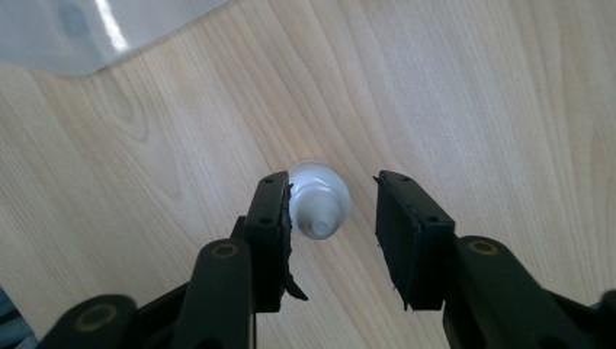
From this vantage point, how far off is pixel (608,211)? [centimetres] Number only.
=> 19.4
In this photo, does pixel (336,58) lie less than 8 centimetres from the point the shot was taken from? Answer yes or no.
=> No.
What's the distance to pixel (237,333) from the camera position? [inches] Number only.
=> 1.9
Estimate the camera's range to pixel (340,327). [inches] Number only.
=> 7.8
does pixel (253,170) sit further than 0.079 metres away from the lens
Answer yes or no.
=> Yes.
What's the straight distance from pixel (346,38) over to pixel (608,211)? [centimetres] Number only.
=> 19.2
